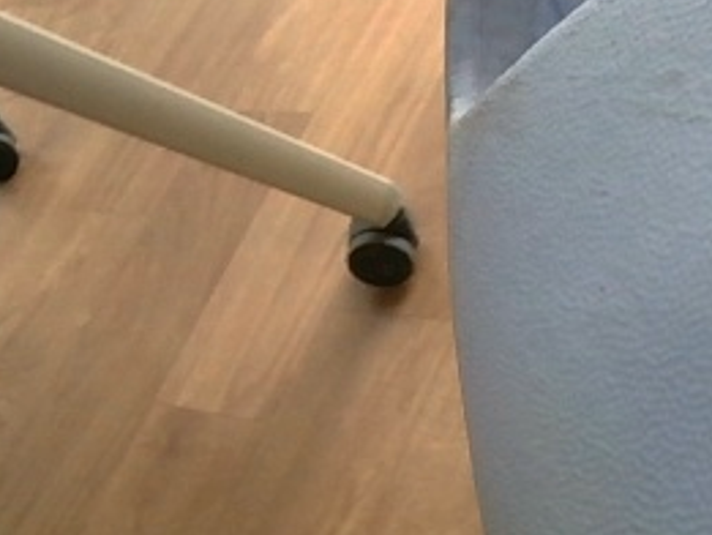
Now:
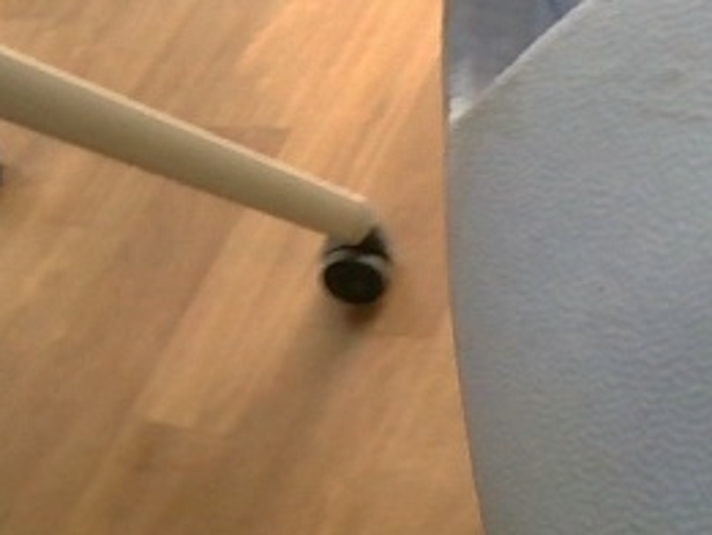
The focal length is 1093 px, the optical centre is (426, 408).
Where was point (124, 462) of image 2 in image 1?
[151, 447]
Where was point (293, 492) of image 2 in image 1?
[322, 476]
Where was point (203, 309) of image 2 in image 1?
[227, 294]
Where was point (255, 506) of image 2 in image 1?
[284, 490]
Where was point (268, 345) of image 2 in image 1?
[294, 329]
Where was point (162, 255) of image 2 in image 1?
[184, 240]
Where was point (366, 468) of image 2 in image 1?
[396, 450]
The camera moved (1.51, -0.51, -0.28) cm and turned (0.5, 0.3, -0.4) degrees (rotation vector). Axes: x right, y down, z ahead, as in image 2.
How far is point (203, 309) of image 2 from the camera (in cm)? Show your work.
Match in image 1: (227, 294)
Lens distortion: small
With the camera's turn undone = (227, 294) rotated by (-0.5, -0.3, 0.4) degrees = (222, 302)
Shift in x = 222 - 203 = 19 px
Pixels from centre = 222 - 426 = -204 px
Depth = (focal length * move right - pixels from centre * move ahead) / shift = (1093 * 1.51 - (-204) * (-0.28)) / 19 = (1650.43 - 57.12) / 19 = 1593.31 / 19 = 83.9 cm
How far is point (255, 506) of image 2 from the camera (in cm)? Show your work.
Match in image 1: (284, 490)
Lens distortion: small
With the camera's turn undone = (284, 490) rotated by (-0.5, -0.3, 0.4) degrees = (277, 499)
Shift in x = 277 - 255 = 22 px
Pixels from centre = 277 - 426 = -149 px
Depth = (focal length * move right - pixels from centre * move ahead) / shift = (1093 * 1.51 - (-149) * (-0.28)) / 22 = (1650.43 - 41.72) / 22 = 1608.71 / 22 = 73.1 cm
